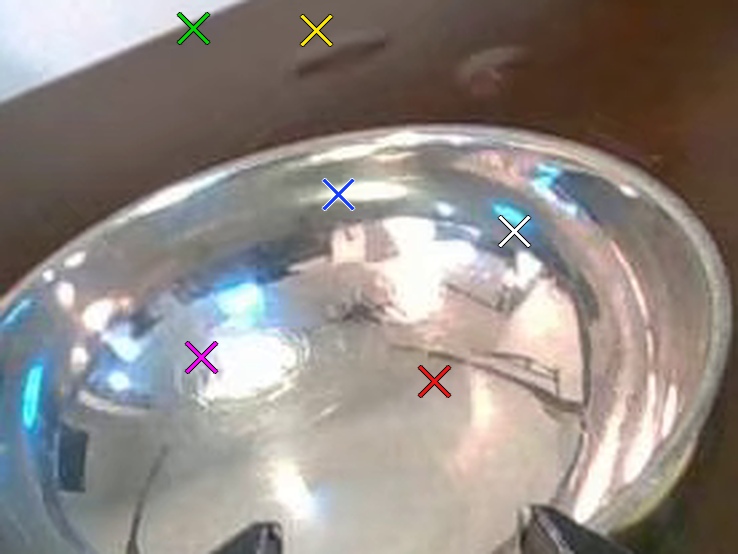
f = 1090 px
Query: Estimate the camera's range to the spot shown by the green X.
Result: 62.8 cm
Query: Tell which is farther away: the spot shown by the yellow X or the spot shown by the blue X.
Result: the spot shown by the yellow X
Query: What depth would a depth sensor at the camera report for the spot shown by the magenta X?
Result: 29.5 cm
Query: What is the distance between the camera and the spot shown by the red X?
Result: 28.7 cm
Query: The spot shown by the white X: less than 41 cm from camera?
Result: yes
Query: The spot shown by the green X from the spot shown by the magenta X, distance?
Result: 37.4 cm
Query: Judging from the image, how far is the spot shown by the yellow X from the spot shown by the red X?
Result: 33.7 cm
